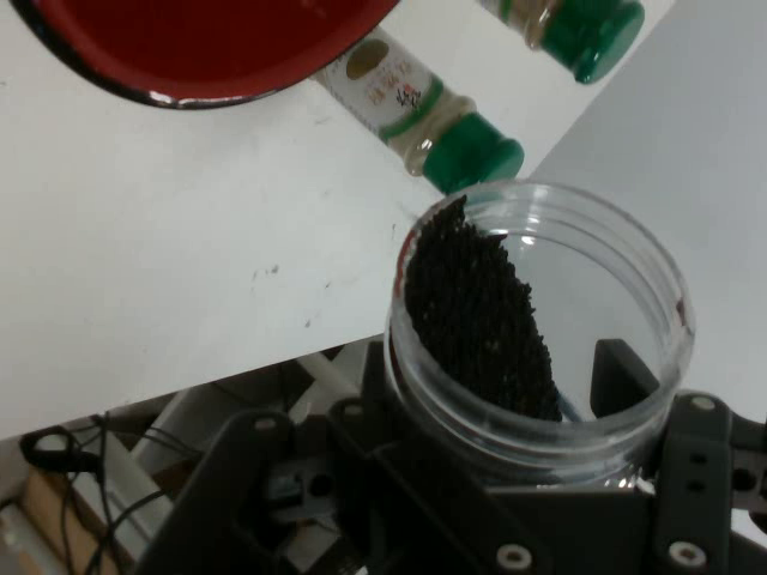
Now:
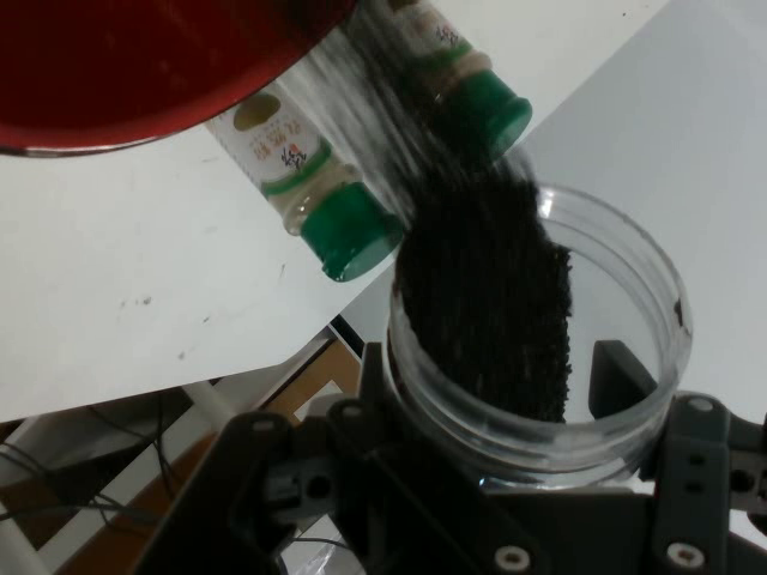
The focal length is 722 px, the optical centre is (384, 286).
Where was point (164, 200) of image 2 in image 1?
[284, 165]
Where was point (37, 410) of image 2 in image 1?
[188, 381]
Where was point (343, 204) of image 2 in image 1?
[460, 136]
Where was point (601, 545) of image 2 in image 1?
on the gripper
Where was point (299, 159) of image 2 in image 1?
[413, 98]
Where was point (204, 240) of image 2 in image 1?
[321, 203]
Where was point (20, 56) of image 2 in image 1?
[167, 16]
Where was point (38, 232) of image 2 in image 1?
[179, 205]
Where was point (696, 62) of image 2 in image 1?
out of view
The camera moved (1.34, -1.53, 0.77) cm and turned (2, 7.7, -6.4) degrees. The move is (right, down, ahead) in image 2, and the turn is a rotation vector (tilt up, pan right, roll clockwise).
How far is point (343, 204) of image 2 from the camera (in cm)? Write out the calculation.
Same point in image 1: (460, 136)
Lens distortion: small
Without the rotation = (460, 136) rotated by (-2, -7.7, 6.4) degrees = (377, 167)
Parallax in y = 167 − 204 = -37 px
Pixels from centre = 167 − 286 = -119 px
Depth = (focal length × move down − pixels from centre × move ahead) ÷ parallax = (722 × (-1.53) − (-119) × 0.77) ÷ (-37) = (-1104.66 − (-91.63)) ÷ (-37) = -1013.03 ÷ (-37) = 27.4 cm
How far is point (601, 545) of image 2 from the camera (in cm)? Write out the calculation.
Same point in image 1: it moves with the camera, so can't triangulate
Depth by eye ≈ 10.4 cm
